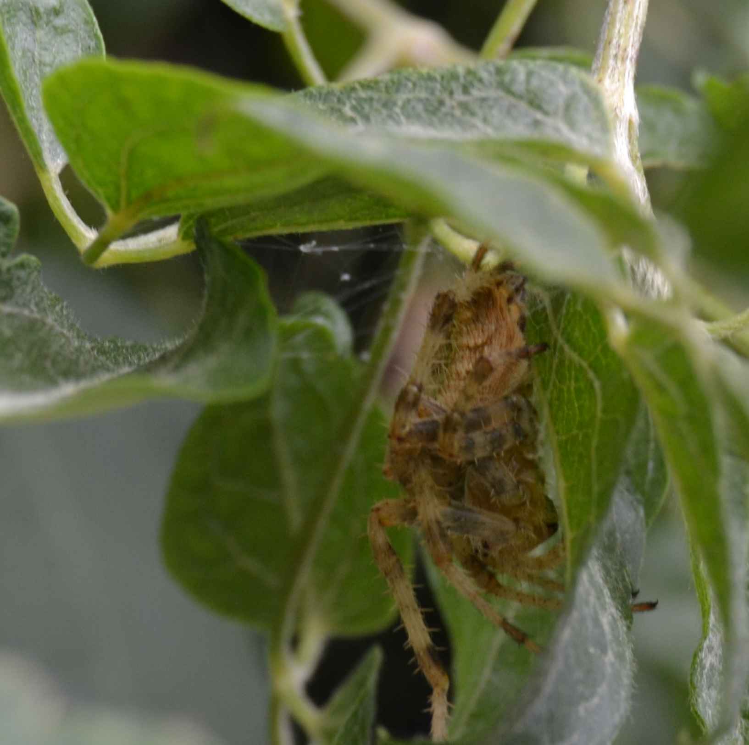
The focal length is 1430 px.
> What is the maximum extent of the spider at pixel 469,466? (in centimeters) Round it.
3 cm
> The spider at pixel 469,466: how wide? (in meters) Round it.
0.01 m
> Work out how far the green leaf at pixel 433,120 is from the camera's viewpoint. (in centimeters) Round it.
7 cm
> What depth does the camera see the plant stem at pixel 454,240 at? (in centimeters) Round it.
9 cm
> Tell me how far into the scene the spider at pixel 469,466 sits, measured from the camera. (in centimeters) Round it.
9 cm
